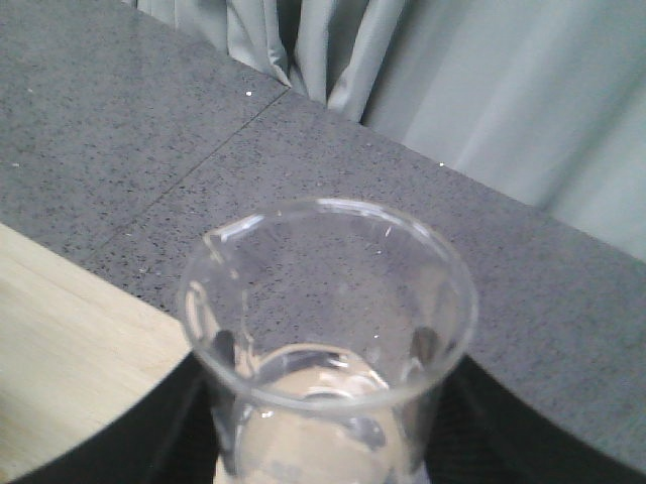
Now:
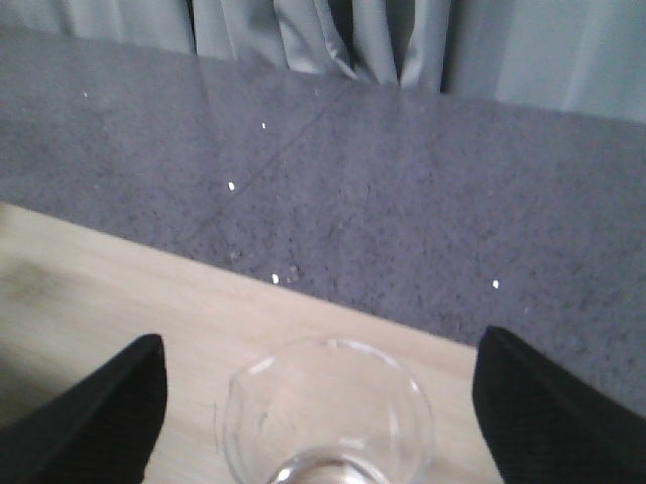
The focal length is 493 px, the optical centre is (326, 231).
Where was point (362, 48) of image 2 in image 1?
[301, 59]
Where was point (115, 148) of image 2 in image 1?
[38, 119]
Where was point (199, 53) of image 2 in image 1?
[139, 8]
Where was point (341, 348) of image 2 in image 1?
hidden
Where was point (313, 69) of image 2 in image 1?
[251, 62]
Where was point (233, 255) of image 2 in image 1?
[142, 270]
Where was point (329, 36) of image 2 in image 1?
[272, 44]
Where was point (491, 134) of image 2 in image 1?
[389, 182]
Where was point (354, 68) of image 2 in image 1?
[290, 76]
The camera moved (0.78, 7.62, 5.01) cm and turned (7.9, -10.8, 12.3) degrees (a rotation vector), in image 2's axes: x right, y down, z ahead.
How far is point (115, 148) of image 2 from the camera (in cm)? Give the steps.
Match in image 1: (38, 119)
Lens distortion: small
Corrected for the turn = (38, 119) rotated by (-7.9, 10.8, -12.3) degrees = (146, 243)
Disparity in y = 243 - 148 = 95 px
Pixels from centre = 243 - 231 = 12 px
Depth = (focal length * move down - pixels from centre * move ahead) / disparity = (493 * 7.62 - 12 * 5.01) / 95 = (3756.66 - 60.12) / 95 = 3696.54 / 95 = 38.9 cm
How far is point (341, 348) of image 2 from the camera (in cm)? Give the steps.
Match in image 1: hidden, so can't triangulate
Depth ~ 20.6 cm
